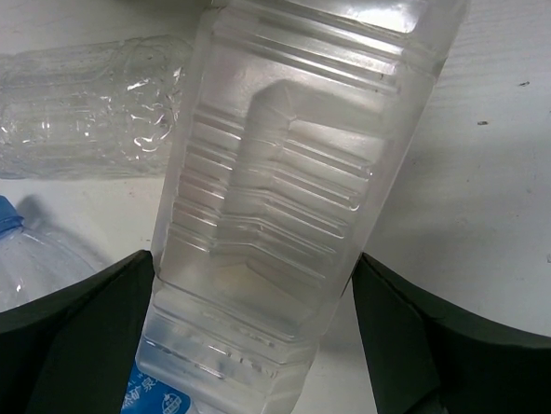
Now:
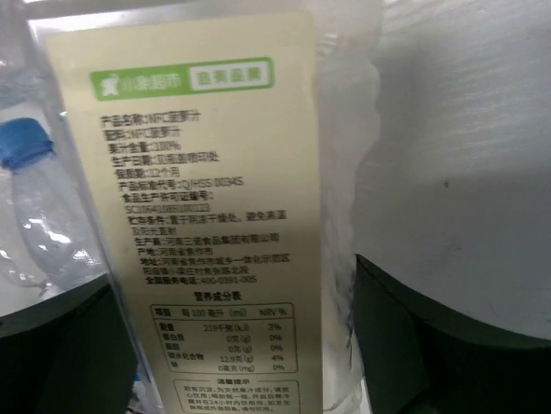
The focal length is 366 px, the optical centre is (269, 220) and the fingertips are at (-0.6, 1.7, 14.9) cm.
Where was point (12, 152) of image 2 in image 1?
out of view
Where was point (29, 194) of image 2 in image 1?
out of view
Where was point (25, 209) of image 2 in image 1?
out of view
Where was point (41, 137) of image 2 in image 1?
[11, 213]
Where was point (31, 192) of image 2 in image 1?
[2, 267]
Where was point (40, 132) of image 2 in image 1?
[10, 208]
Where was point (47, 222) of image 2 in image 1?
[24, 292]
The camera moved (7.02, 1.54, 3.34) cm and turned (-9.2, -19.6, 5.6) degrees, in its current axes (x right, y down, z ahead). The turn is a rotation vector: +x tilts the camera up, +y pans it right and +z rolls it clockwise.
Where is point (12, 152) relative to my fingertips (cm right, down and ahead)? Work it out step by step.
Match in image 1: out of view, so can't triangulate
Depth ≈ 21.9 cm
Right of the camera ≈ -15.6 cm
Down from the camera ≈ -4.2 cm
Offset = (right, down, depth) - fingertips = (-15.6, -4.2, 21.9) - (-0.6, 1.7, 14.9) = (-15.0, -5.9, 7.0) cm
Would closing now pinch that exact spot? no
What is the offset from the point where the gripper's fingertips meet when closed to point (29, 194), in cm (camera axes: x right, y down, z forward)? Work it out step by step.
Match in image 1: out of view, so can't triangulate
Depth ≈ 22.7 cm
Right of the camera ≈ -15.1 cm
Down from the camera ≈ -1.7 cm
Offset = (right, down, depth) - fingertips = (-15.1, -1.7, 22.7) - (-0.6, 1.7, 14.9) = (-14.5, -3.4, 7.8) cm
Would closing now pinch that exact spot? no
